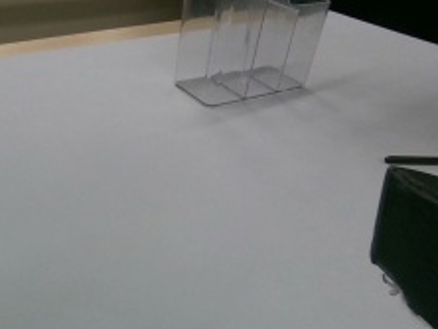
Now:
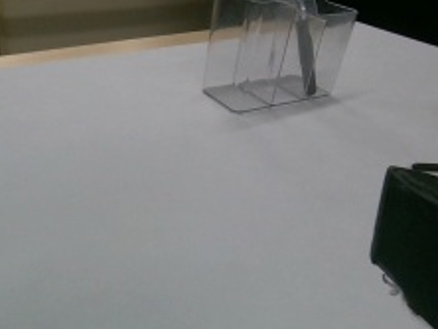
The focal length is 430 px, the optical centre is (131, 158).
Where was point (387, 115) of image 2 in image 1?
[360, 106]
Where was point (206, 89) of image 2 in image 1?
[178, 82]
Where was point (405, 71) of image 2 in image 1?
[377, 61]
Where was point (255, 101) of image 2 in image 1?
[228, 94]
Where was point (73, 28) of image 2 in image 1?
[47, 18]
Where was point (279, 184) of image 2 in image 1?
[252, 180]
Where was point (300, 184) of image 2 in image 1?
[274, 180]
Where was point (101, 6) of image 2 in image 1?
out of view
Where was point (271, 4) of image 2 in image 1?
out of view
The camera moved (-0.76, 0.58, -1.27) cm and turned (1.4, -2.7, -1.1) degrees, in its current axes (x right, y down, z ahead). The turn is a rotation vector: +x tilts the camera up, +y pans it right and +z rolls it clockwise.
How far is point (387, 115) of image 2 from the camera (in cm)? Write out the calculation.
Match in image 1: (360, 106)
Lens distortion: small
With the camera's turn undone = (360, 106) rotated by (-1.4, 2.7, 1.1) degrees = (387, 120)
Shift in y = 120 - 115 = 5 px, too small to triangulate
Depth ≈ 40.4 cm
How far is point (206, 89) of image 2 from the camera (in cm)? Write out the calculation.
Match in image 1: (178, 82)
Lens distortion: small
With the camera's turn undone = (178, 82) rotated by (-1.4, 2.7, 1.1) degrees = (200, 93)
Shift in x = 200 - 206 = -6 px, too small to triangulate
Depth ≈ 42.1 cm
